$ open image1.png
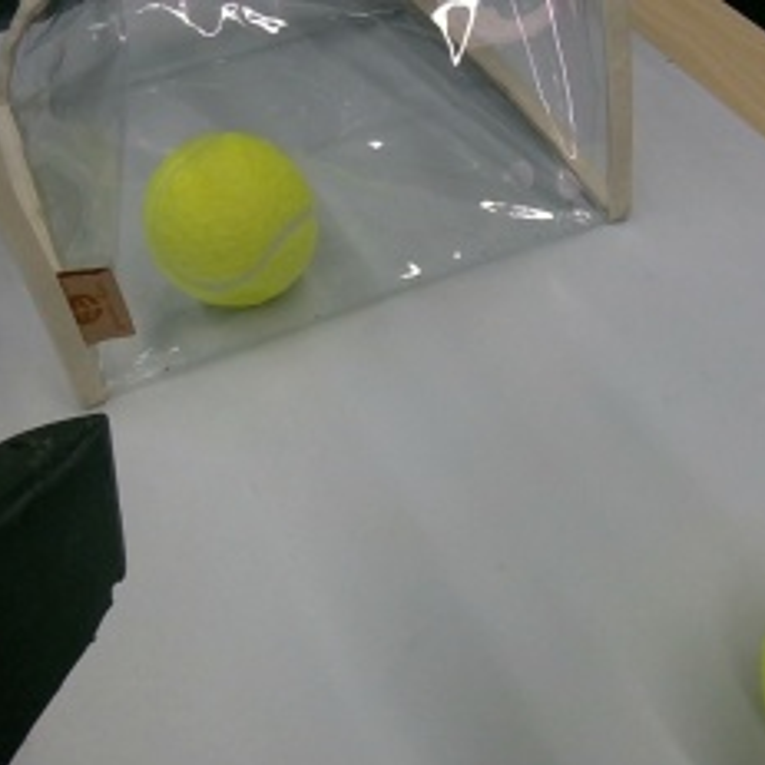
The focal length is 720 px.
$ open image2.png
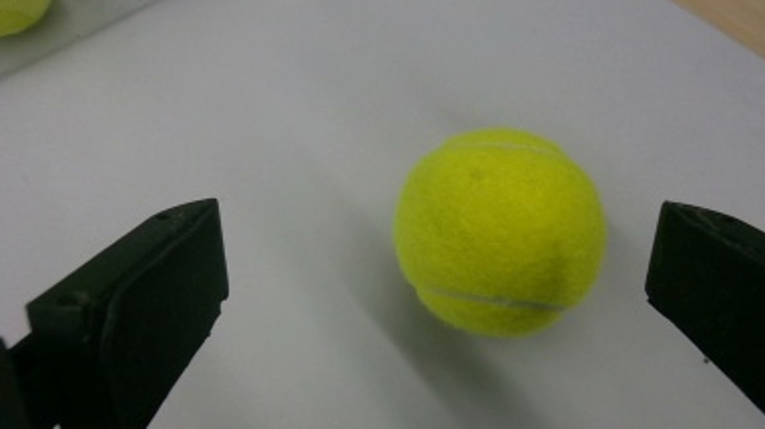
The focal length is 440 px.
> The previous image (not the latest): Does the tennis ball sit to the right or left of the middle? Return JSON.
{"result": "left"}
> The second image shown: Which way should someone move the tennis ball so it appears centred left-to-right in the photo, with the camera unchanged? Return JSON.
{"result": "left"}
